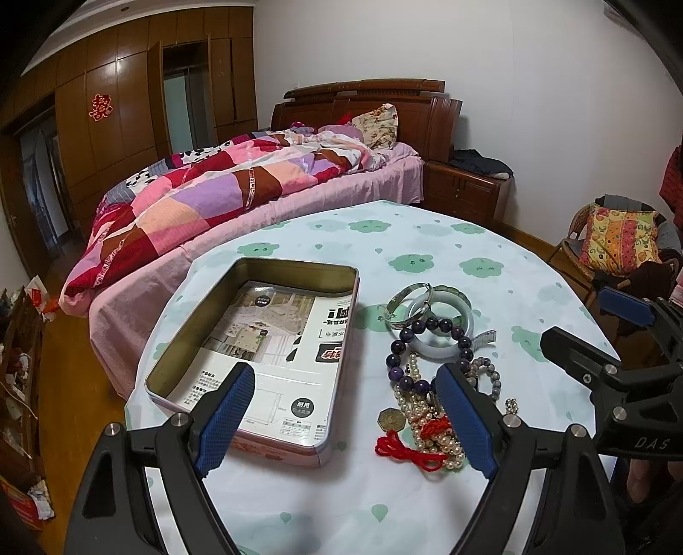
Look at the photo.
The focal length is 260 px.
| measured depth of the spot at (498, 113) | 122.5 cm |
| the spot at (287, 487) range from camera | 14.7 cm |
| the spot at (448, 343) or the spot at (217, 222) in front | the spot at (448, 343) |
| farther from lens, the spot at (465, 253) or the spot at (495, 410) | the spot at (465, 253) |
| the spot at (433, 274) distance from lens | 33.9 cm |
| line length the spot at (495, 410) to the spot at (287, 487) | 15.3 cm |
